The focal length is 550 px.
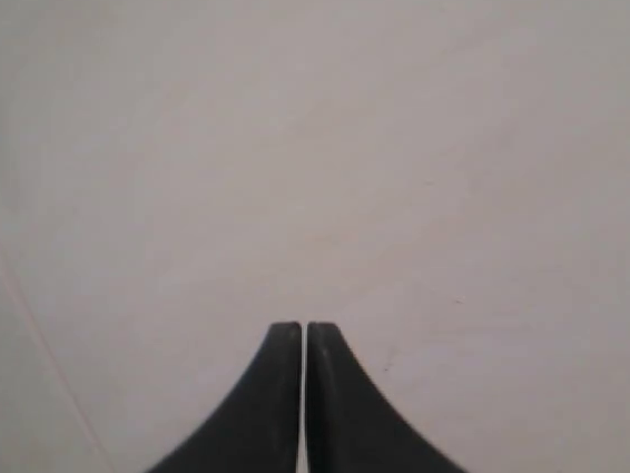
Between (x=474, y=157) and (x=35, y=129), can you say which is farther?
(x=35, y=129)

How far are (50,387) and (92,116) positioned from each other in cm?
23.2

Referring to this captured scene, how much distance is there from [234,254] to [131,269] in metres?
0.090

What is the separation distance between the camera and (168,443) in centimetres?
42.4

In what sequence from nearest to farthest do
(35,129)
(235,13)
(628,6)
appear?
(628,6)
(235,13)
(35,129)

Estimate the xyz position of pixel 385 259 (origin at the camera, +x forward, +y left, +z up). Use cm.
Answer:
(32.8, -4.2, -1.4)

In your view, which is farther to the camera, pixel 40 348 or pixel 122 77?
pixel 40 348

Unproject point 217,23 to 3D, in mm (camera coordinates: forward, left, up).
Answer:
(344, 62, 135)

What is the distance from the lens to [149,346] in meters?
0.412

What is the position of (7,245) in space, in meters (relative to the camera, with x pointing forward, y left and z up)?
(0.449, 0.253, -0.007)

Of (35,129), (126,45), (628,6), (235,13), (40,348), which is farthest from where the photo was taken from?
(40,348)

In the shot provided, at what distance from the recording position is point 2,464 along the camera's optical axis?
0.508 metres

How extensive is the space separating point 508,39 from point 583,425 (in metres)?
0.209

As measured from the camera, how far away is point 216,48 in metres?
0.347

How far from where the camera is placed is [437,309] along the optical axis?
32.3 cm

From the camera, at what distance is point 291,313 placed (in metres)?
0.360

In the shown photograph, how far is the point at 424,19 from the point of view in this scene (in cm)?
29.6

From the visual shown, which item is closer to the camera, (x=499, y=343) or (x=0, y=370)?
(x=499, y=343)

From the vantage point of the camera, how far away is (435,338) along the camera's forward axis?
327 mm

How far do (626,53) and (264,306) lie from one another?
0.248 meters

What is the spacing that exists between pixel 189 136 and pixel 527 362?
0.817ft

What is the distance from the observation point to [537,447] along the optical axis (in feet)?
1.042
